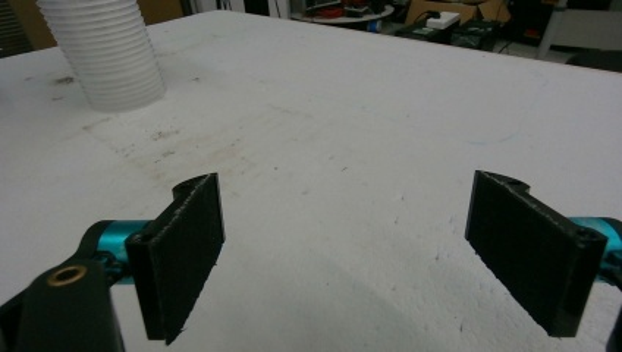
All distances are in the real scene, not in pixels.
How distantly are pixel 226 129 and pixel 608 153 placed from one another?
26.5 cm

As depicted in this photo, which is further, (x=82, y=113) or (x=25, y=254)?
(x=82, y=113)

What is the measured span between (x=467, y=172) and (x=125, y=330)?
0.20m

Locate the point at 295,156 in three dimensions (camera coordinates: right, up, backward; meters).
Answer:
(-0.010, 0.013, -0.220)

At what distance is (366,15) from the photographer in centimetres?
259.4

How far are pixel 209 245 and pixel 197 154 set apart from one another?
0.501 feet

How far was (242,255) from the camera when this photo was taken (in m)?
0.15

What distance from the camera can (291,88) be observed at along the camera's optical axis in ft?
1.01

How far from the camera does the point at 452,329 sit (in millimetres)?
123

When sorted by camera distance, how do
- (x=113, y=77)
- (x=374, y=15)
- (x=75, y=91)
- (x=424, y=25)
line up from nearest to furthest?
(x=113, y=77) < (x=75, y=91) < (x=424, y=25) < (x=374, y=15)

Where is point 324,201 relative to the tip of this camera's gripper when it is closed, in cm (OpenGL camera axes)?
(-0.1, -0.8, -7.0)

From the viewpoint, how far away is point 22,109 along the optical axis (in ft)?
0.99

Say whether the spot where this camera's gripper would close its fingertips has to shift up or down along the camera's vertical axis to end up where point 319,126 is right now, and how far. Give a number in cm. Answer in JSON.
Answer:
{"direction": "up", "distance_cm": 4.5}

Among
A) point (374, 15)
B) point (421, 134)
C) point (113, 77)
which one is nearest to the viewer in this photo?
point (421, 134)

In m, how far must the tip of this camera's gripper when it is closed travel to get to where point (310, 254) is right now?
0.05

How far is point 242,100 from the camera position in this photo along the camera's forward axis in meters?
0.29

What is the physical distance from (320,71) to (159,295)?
1.025ft

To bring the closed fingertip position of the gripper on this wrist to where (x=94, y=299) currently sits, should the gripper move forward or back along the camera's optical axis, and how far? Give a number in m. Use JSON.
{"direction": "back", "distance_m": 0.061}

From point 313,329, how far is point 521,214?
87mm

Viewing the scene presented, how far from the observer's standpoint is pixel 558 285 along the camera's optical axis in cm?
6.6

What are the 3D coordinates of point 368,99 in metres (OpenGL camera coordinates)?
(0.052, 0.068, -0.284)

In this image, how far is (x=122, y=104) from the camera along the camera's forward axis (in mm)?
284

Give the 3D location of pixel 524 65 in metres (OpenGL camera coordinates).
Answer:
(0.222, 0.115, -0.329)

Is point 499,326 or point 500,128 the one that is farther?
point 500,128

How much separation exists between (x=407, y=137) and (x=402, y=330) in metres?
0.14

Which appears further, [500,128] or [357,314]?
[500,128]

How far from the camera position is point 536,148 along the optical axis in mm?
214
